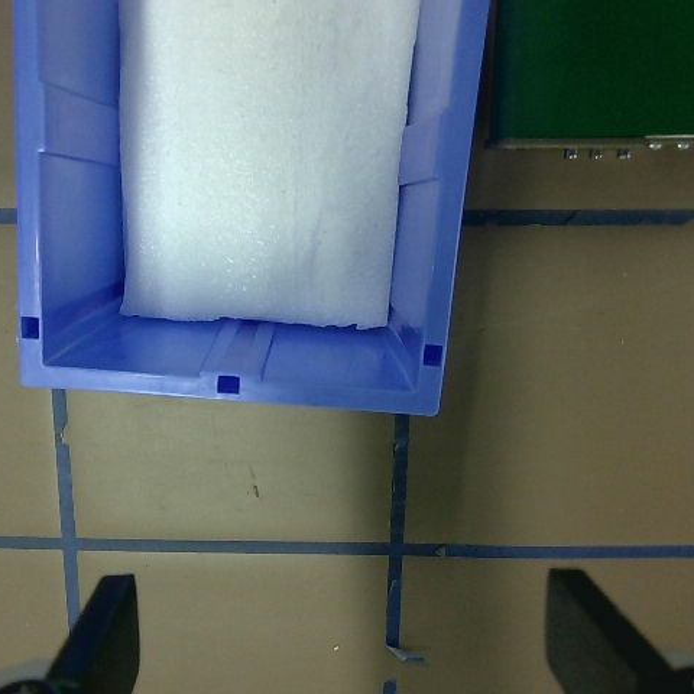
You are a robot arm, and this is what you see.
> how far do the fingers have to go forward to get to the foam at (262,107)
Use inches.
10in
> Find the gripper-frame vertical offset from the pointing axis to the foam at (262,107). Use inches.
up by 7in
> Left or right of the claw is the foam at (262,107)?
left
